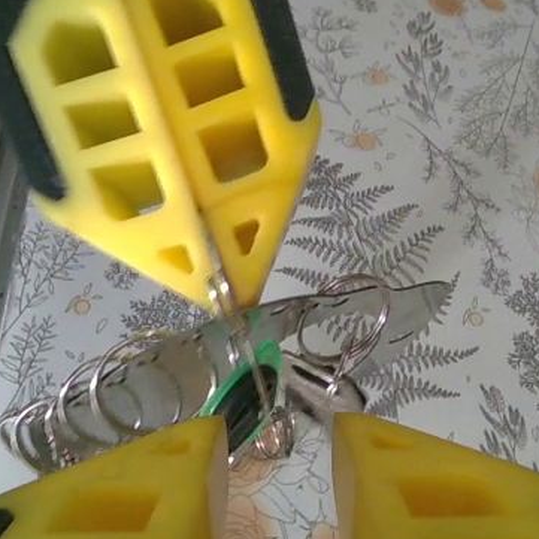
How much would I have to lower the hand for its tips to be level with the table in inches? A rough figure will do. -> 7
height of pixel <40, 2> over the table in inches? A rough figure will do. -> 8
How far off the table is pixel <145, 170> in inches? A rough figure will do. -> 8
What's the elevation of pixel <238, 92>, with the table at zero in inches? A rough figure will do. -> 8
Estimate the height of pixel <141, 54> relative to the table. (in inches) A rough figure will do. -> 8
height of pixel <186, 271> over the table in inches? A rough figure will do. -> 7
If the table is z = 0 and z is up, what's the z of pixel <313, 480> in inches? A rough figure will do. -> 0
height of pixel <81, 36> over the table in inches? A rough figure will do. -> 8
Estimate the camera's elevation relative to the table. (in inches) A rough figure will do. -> 11
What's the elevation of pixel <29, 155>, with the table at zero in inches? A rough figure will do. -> 8
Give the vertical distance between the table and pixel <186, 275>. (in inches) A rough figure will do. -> 7
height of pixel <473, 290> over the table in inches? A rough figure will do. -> 0
